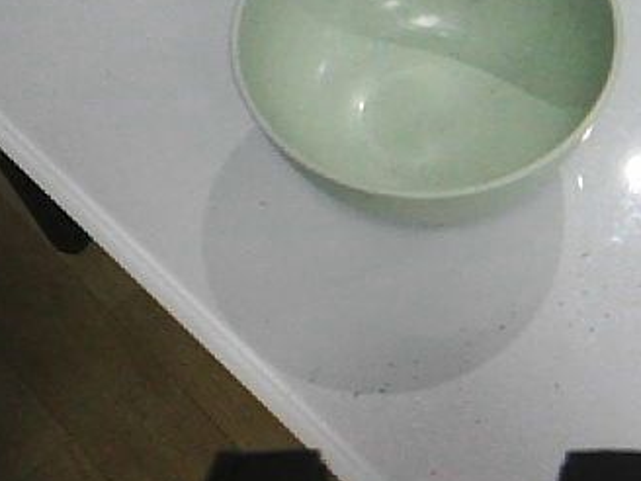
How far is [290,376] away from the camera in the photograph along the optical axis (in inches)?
13.65

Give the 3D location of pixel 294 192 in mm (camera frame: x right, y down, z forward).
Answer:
(-10, -19, 381)

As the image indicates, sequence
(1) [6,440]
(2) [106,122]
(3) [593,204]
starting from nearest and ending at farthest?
(3) [593,204] → (2) [106,122] → (1) [6,440]

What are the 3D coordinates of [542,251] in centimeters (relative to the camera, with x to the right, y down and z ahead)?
(8.4, 0.4, 35.8)

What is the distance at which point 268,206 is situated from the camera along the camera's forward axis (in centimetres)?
37.9

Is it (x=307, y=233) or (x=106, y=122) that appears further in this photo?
(x=106, y=122)

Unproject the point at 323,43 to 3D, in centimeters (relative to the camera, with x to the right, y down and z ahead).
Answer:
(0.1, -7.6, 37.8)

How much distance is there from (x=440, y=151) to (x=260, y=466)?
0.918 ft

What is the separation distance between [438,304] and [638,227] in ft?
0.272

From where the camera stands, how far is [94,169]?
0.395 meters

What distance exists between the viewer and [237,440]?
1166 mm

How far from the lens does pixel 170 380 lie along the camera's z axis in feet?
3.968

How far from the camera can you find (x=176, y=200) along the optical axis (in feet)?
1.262

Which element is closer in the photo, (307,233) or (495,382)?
(495,382)

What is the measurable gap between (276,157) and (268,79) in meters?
0.044

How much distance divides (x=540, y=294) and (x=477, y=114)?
0.252ft

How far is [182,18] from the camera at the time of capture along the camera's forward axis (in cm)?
42.6

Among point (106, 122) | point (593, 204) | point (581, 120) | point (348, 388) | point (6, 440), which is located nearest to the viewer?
point (581, 120)

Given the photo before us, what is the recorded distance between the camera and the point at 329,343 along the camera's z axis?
1.150ft

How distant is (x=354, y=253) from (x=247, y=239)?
0.042 meters

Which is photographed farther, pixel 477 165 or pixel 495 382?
pixel 477 165

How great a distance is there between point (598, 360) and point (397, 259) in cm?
8.4

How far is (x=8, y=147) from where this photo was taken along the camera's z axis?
0.407 meters
